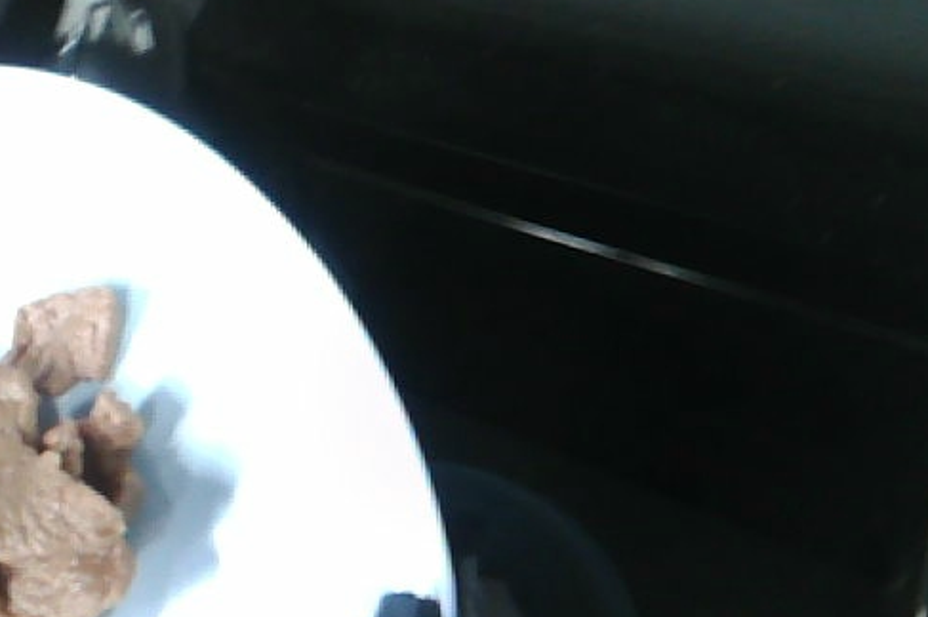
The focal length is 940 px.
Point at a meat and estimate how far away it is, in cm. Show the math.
Pixel: (65, 336)
Endpoints: (53, 295), (82, 380)
Apparent size = √((82 - 53)² + (380 - 295)²) = 90 px
Physical size ≈ 1.3 cm
Distance from the camera = focal length × physical size / apparent size = 940 × 1.3 / 90 = 13.6 cm
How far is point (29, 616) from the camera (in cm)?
13.8
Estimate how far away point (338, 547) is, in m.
0.128
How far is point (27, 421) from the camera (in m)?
0.141
